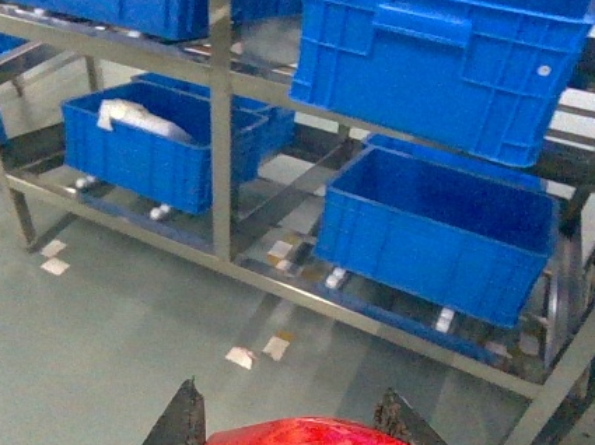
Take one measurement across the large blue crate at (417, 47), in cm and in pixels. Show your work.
True size ~ 30.4 cm
Edge pixels: (303, 30), (571, 71)
Apparent size = sqrt((571 - 303)**2 + (71 - 30)**2) = 271 px
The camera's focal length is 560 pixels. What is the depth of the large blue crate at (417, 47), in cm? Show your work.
Distance = focal length * true size / apparent size = 560 * 30.4 / 271 = 62.8 cm
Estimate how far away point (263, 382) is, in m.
1.27
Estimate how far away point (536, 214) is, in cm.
118.3
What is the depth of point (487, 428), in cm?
119.3
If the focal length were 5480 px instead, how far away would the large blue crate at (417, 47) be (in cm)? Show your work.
Distance = focal length * true size / apparent size = 5480 * 30.4 / 271 = 614.7 cm
